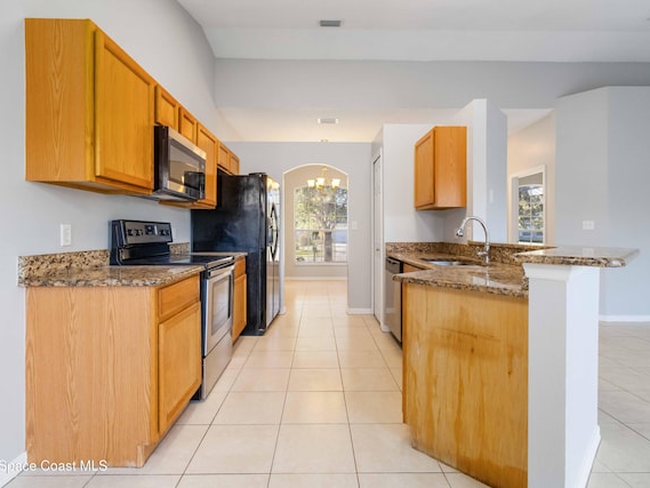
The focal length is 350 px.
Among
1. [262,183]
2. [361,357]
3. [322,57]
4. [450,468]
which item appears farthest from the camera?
[322,57]

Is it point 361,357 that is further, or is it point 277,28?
point 277,28

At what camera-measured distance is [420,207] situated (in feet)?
12.5

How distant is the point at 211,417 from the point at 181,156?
1708 mm

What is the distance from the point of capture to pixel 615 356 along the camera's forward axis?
3117 mm

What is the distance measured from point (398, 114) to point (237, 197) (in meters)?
2.67

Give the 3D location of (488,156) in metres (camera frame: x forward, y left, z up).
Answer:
(3.23, -1.49, 0.80)

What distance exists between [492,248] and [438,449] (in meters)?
1.54

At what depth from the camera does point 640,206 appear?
4.22m

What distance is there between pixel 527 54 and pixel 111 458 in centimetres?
582

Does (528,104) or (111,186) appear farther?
(528,104)

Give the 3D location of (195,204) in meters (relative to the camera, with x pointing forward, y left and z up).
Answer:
(3.16, 1.18, 0.36)

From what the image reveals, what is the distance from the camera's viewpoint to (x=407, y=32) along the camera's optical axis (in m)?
4.27

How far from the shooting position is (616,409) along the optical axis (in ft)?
7.22

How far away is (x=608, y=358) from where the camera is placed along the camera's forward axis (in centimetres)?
307

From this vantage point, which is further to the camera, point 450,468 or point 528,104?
point 528,104

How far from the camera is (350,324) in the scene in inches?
166

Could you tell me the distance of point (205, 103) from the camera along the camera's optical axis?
4144 millimetres

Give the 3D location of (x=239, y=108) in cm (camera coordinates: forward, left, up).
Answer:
(467, 116, 183)

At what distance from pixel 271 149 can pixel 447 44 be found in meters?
2.63

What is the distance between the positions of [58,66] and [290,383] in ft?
7.51

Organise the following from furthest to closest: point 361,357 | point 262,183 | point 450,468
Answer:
point 262,183, point 361,357, point 450,468

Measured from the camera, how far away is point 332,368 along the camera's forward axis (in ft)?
9.29
